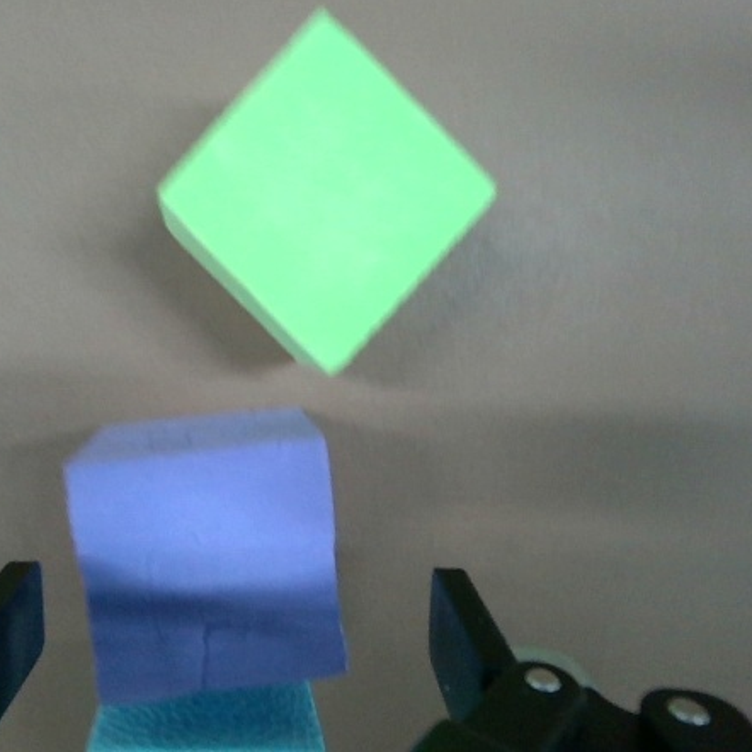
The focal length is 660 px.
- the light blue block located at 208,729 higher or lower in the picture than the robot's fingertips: Lower
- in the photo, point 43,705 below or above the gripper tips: Below
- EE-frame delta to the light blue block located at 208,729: Left 0.5 centimetres, down 1.6 centimetres and back 2.6 centimetres
